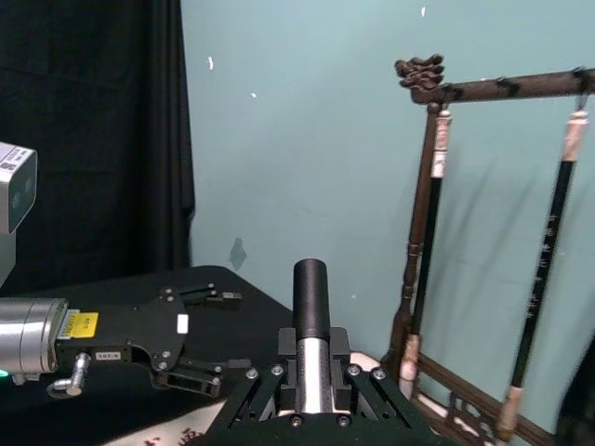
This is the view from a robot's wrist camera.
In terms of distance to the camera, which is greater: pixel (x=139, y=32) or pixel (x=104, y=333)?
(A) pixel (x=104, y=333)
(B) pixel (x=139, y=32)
(B) pixel (x=139, y=32)
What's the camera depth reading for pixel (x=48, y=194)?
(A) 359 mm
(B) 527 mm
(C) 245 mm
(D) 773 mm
(D) 773 mm
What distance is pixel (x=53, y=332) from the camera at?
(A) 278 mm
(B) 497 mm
(A) 278 mm
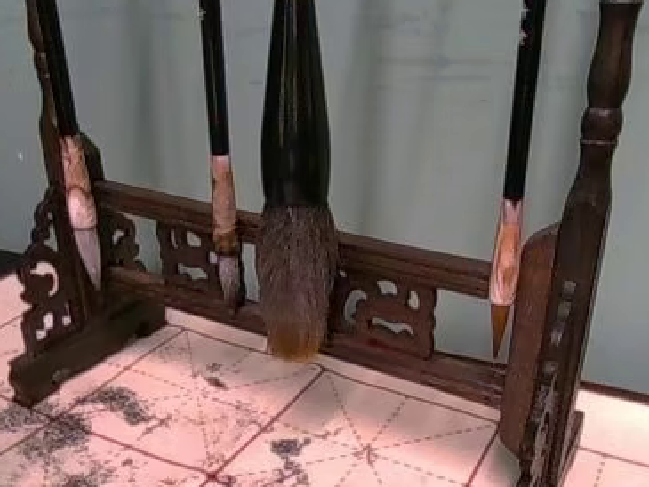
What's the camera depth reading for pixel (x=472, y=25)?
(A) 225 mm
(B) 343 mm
(B) 343 mm
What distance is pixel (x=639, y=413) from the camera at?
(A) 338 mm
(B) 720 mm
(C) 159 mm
(A) 338 mm
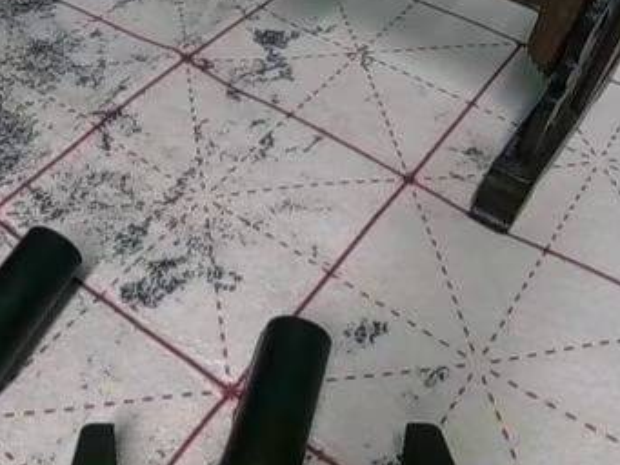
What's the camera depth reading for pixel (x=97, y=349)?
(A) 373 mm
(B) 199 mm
(B) 199 mm
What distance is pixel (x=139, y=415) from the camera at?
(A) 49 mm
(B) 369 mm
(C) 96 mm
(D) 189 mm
(D) 189 mm
